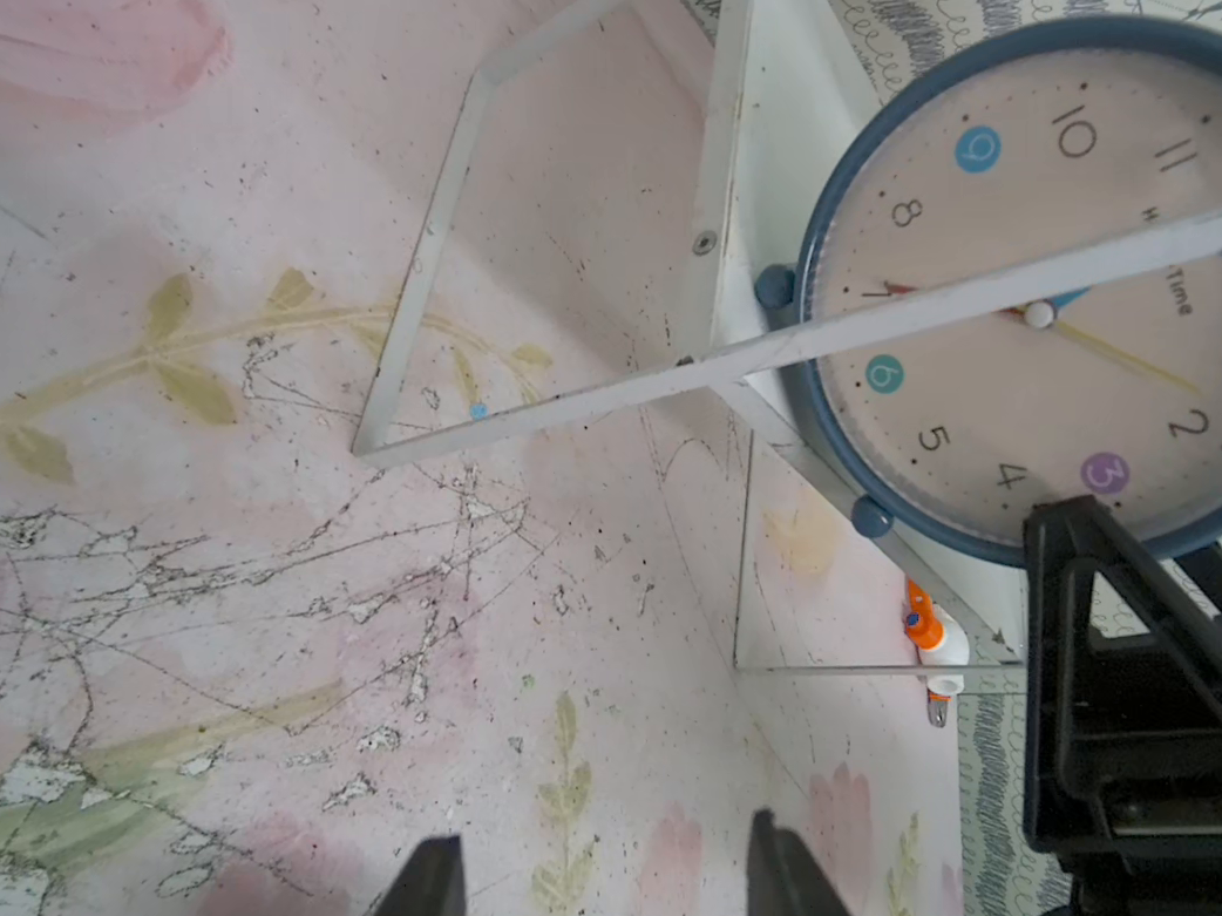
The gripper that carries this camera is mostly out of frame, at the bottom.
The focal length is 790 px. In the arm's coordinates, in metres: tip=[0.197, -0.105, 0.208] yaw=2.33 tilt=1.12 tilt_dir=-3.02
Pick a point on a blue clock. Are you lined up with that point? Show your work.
Blue clock: at (1168, 391)
Spot straight below the gripper: (46, 797)
Offset right in the picture ≈ 0.136 m
Offset up in the picture ≈ 0.086 m
Picture right, in the arm's axes = (cos(yaw), sin(yaw)) = (cos(2.33), sin(2.33)) = (-0.688, 0.725)
Picture up, in the arm's axes = (-sin(yaw), cos(yaw)) = (-0.725, -0.688)
Move = offset right × picture right + offset up × picture up = 0.136 × (-0.688, 0.725) + 0.086 × (-0.725, -0.688) = (-0.156, 0.039) m
Goal = tip + move = (0.197, -0.105) + (-0.156, 0.039) = (0.041, -0.066) m
Distance to move = √((-0.156)² + 0.039²) = 0.161 m
Lined up (within 0.02 m)? 0.161 ≥ 0.02, so no
